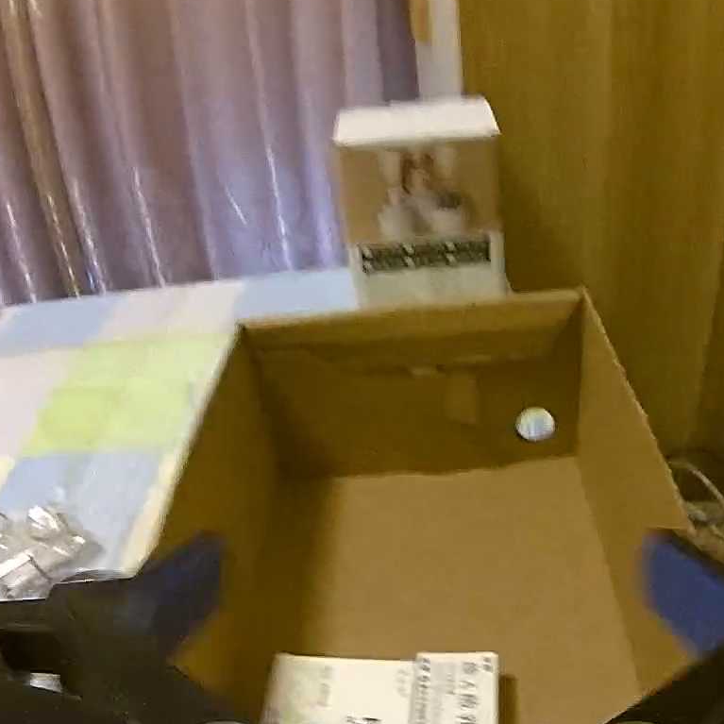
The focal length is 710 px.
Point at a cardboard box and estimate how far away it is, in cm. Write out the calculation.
Location: (417, 167)
Edge pixels: (340, 207), (499, 196)
Size in the image = √((499 - 340)² + (207 - 196)²) = 159 px
Actual size ≈ 13.0 cm
Depth = focal length · actual size / size in the image = 710 · 13.0 / 159 = 58.1 cm
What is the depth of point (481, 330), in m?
0.423
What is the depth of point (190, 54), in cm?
140.7
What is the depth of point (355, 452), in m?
0.475
